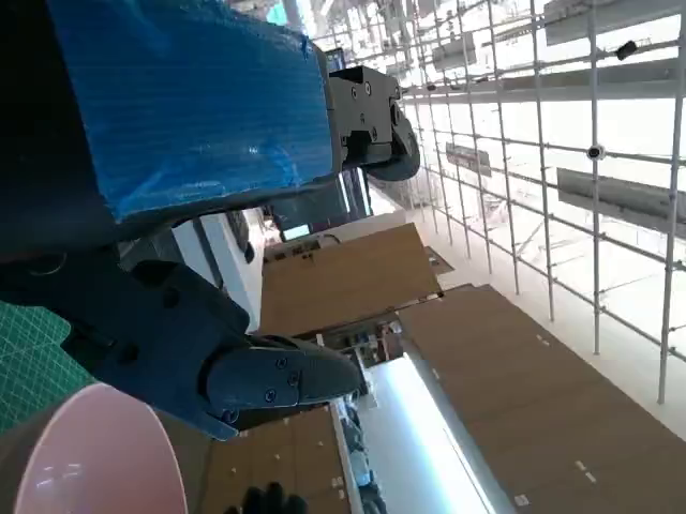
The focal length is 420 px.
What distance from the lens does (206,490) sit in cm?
223.2

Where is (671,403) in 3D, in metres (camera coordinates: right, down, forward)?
(1.844, 0.802, 2.326)

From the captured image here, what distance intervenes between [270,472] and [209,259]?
5.472 feet

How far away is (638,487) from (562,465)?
0.943ft

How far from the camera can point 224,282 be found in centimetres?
108.3

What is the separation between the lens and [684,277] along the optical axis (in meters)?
2.42

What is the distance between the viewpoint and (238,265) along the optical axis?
111.1 centimetres

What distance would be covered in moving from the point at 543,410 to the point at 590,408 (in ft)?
0.74

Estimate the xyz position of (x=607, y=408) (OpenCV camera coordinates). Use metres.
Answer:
(1.365, 0.765, 2.138)

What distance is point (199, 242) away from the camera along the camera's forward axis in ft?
3.37

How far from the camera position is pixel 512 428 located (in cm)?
214.4

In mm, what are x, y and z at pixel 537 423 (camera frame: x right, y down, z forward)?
(1006, 841, 2140)

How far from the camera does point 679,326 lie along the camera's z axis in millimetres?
2464

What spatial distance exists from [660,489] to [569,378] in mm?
673

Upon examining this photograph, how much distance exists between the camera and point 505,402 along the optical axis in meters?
2.30

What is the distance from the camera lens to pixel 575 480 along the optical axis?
1.85 m
